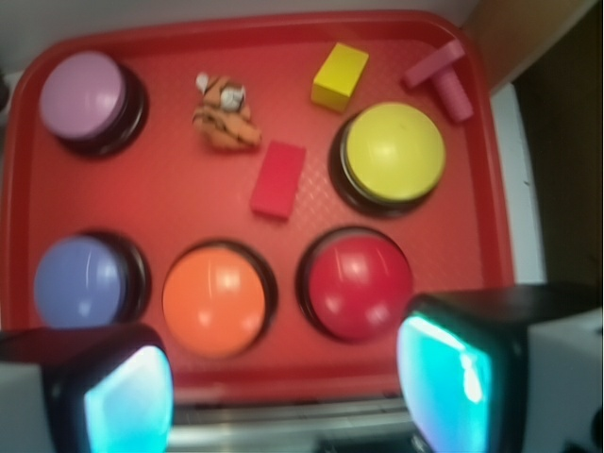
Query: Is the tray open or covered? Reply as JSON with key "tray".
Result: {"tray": "open"}
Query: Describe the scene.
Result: A red tray holds five round domed buttons in purple, blue, orange, red and yellow. Among them are a small tiger figure, a red block, a yellow block and a pink bolt-shaped piece. Two gripper fingers with glowing cyan tips show at the bottom of the view.
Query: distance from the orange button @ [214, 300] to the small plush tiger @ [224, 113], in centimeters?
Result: roughly 13.4 centimetres
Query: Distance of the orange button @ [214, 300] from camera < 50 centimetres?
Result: yes
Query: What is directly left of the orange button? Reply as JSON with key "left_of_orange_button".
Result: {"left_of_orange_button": "blue button"}
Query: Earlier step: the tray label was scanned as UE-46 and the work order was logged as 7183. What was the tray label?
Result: UE-46
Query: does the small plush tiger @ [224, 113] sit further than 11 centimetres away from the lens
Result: yes
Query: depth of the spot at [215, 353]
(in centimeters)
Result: roughly 21.3 centimetres
